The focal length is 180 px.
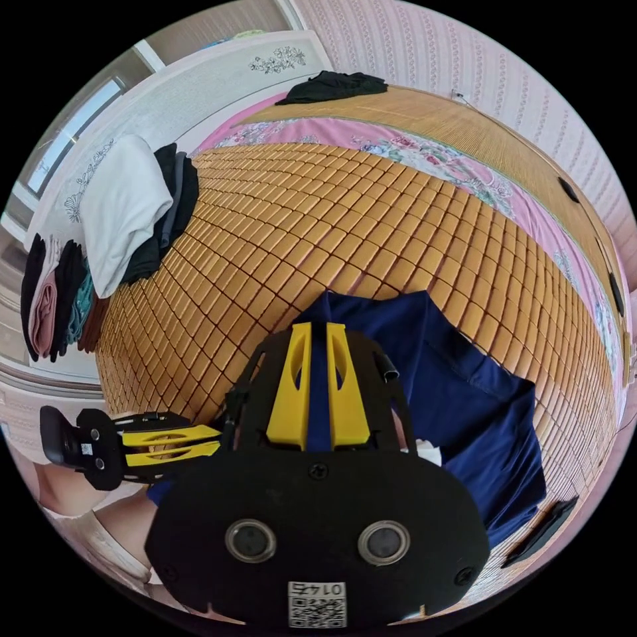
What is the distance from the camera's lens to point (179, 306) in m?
0.235

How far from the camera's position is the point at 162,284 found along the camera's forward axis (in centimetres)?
25.9

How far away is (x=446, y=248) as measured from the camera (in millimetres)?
182

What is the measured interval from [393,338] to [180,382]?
27.1 centimetres

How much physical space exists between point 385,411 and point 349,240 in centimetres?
19.6

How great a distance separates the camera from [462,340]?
0.144 meters

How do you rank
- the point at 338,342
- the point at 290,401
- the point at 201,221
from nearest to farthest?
the point at 290,401, the point at 338,342, the point at 201,221

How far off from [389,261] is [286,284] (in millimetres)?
120

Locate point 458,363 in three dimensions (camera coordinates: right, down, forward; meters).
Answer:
(0.129, 0.036, 0.144)

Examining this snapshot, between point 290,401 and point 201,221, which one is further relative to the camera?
point 201,221

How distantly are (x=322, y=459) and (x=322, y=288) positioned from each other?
0.562ft

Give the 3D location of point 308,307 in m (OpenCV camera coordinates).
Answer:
(-0.011, -0.018, 0.183)

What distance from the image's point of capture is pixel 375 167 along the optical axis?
235mm

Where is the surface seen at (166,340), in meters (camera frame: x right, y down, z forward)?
(-0.238, 0.024, 0.229)

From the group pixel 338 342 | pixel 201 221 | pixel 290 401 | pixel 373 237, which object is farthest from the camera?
pixel 201 221

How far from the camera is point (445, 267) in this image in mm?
177

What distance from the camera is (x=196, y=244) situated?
259 mm

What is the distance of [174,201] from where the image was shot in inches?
10.06

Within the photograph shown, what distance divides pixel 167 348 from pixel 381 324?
297mm

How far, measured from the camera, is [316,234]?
0.713ft

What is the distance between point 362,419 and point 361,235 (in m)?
0.204

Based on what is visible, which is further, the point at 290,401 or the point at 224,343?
the point at 224,343
